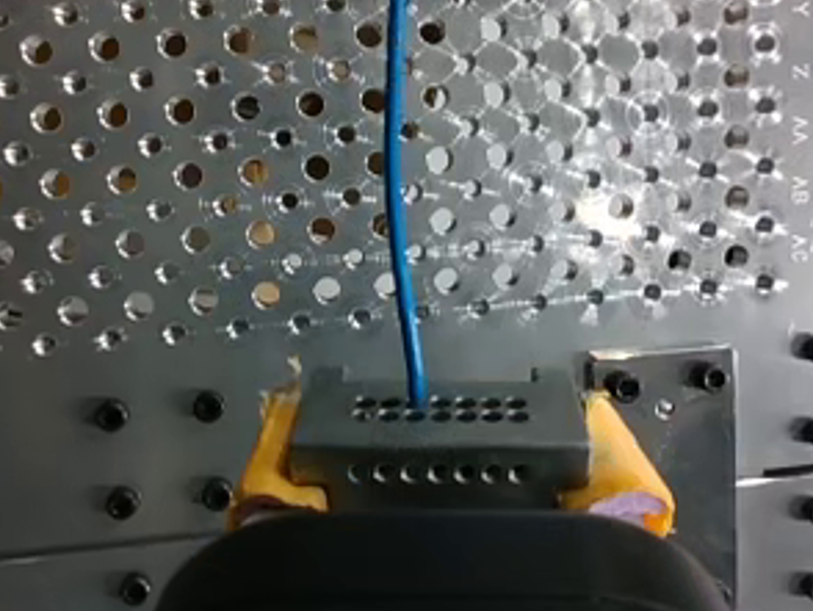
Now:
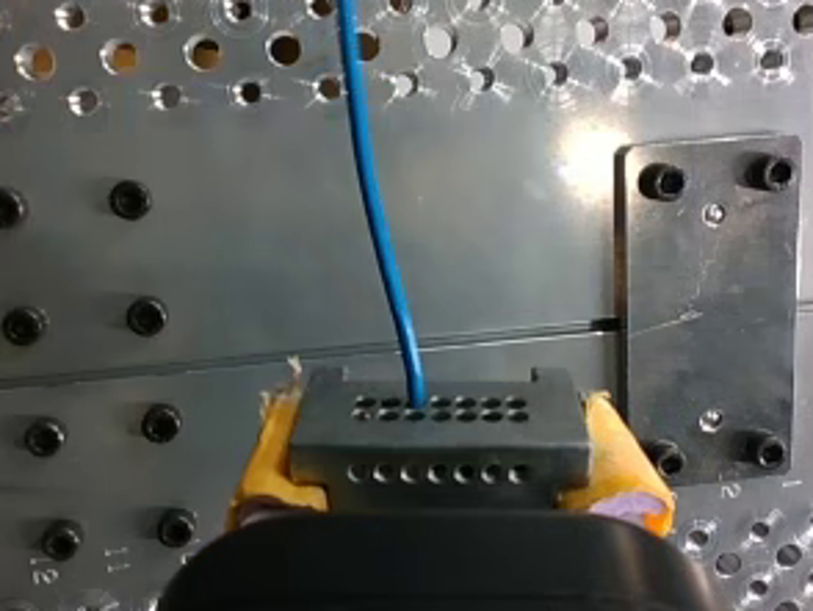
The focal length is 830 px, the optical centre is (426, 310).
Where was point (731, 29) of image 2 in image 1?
[674, 265]
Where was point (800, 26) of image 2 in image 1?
[731, 261]
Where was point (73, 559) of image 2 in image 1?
out of view
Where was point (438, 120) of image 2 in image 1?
[445, 339]
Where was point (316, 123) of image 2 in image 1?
[350, 344]
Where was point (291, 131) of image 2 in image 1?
[331, 351]
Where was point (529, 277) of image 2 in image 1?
hidden
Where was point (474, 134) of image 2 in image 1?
[473, 349]
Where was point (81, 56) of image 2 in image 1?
[172, 301]
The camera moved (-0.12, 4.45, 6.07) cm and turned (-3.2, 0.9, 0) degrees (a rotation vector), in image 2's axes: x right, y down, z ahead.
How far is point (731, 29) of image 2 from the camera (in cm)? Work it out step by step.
Match in image 1: (674, 265)
Lens distortion: small
Corrected for the turn = (674, 265) rotated by (3.2, -0.9, 0) degrees = (661, 219)
Shift in y = 219 - 29 = 190 px
Pixels from centre = 219 - 310 = -91 px
Depth = (focal length · move down - pixels from centre · move ahead) / shift = (830 · 4.45 - (-91) · 6.07) / 190 = (3693.5 - (-552.37)) / 190 = 4245.87 / 190 = 22.3 cm
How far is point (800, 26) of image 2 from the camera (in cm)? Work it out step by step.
Match in image 1: (731, 261)
Lens distortion: small
Corrected for the turn = (731, 261) rotated by (3.2, -0.9, 0) degrees = (718, 215)
Shift in y = 215 - 26 = 189 px
Pixels from centre = 215 - 310 = -95 px
Depth = (focal length · move down - pixels from centre · move ahead) / shift = (830 · 4.45 - (-95) · 6.07) / 189 = (3693.5 - (-576.65)) / 189 = 4270.15 / 189 = 22.6 cm
